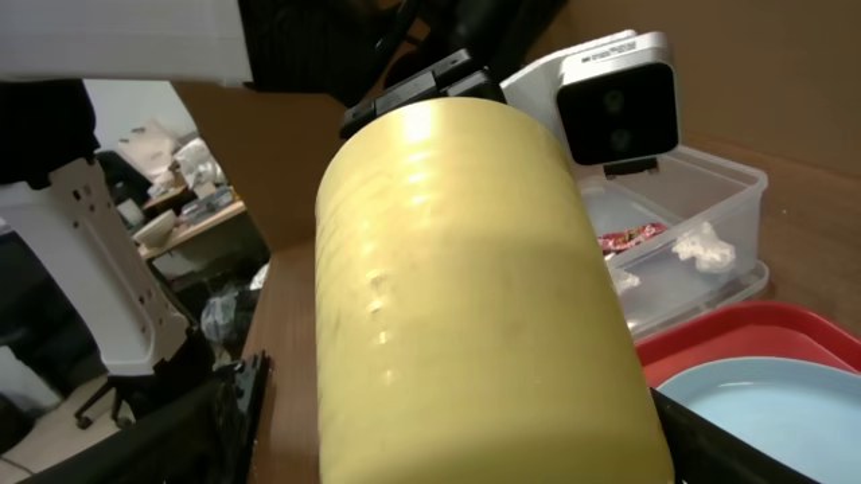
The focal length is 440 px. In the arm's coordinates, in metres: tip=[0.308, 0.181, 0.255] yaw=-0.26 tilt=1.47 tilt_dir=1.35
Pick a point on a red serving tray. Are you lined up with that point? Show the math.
Red serving tray: at (758, 328)
Going straight down, the gripper lands at: (425, 400)
Gap right in the image ≈ 0.197 m
Gap up in the image ≈ 0.214 m
Image right, in the arm's axes = (cos(yaw), sin(yaw)) = (cos(-0.26), sin(-0.26)) = (0.966, -0.257)
Image up, in the arm's axes = (-sin(yaw), cos(yaw)) = (0.257, 0.966)
Move = gap right × image right + gap up × image up = 0.197 × (0.966, -0.257) + 0.214 × (0.257, 0.966) = (0.245, 0.156) m
Target = tip + move = (0.308, 0.181) + (0.245, 0.156) = (0.553, 0.337) m
Distance to move = √(0.245² + 0.156²) = 0.290 m
Lined up (within 0.02 m)? 0.290 ≥ 0.02, so no
